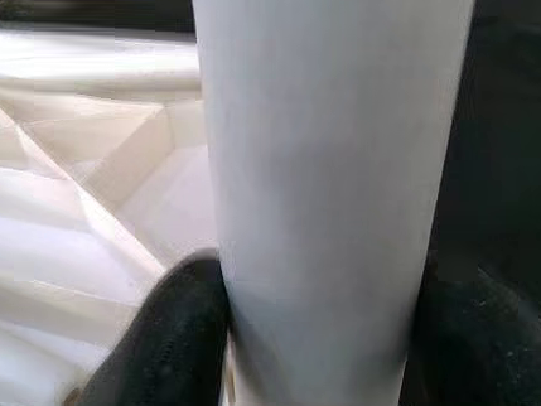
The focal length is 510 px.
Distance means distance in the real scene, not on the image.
Q1. Measure how far point (507, 401) and point (148, 386) are from each other.
A1. 43 mm

Q2. How far does point (507, 401) lie from the point of view of this shot?
A2. 61 mm

Q3. What's the depth of point (148, 386) in this frame?
A3. 62 mm

Q4. Camera-to-point (293, 262) range?
A4. 71 mm

Q5. Quick one: depth of point (251, 346)?
A5. 85 mm

Q6. Where along the depth axis is point (285, 156), counting from the camera?
A6. 63 mm

Q7. Estimate, in the real 3D scene, the distance from point (285, 156) to point (251, 346).
A7. 37 mm

